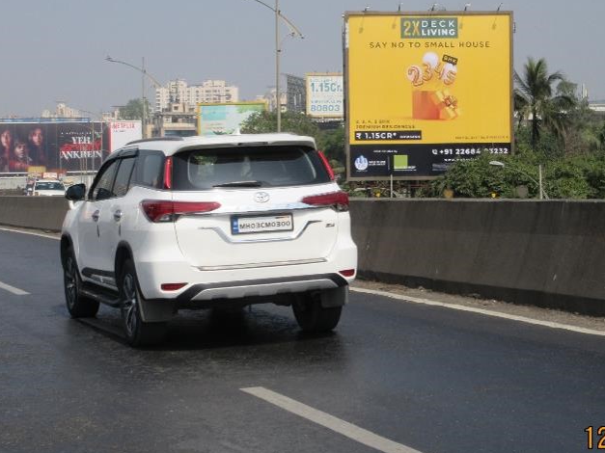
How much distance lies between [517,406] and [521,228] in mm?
4967

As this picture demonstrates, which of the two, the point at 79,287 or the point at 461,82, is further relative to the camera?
the point at 461,82

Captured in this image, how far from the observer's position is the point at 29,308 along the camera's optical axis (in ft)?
41.9

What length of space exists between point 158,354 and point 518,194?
35.3 m

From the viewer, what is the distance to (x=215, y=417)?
6775 millimetres

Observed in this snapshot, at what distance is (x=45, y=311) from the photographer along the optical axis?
1244cm

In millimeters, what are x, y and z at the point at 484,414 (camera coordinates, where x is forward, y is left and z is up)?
(6647, -1039, -1074)

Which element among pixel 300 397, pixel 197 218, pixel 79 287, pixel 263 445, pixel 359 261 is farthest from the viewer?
pixel 359 261

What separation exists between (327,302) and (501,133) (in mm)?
38610

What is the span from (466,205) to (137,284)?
4.59 m

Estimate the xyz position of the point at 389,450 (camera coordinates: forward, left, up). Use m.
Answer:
(5.85, -0.43, -1.12)

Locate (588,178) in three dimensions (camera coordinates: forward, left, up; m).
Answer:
(61.87, -15.26, 2.55)

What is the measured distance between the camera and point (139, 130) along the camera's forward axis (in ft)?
258

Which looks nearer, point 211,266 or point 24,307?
point 211,266

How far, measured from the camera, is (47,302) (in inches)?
529

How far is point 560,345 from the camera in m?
9.00

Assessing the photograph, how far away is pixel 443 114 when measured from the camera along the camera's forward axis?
154ft

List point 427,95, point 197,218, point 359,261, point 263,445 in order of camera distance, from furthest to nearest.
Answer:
point 427,95, point 359,261, point 197,218, point 263,445

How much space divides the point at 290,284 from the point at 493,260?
350cm

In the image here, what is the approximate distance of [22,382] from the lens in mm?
8177

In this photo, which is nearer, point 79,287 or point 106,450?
point 106,450

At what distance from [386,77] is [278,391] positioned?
132 ft

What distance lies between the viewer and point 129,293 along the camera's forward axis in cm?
968
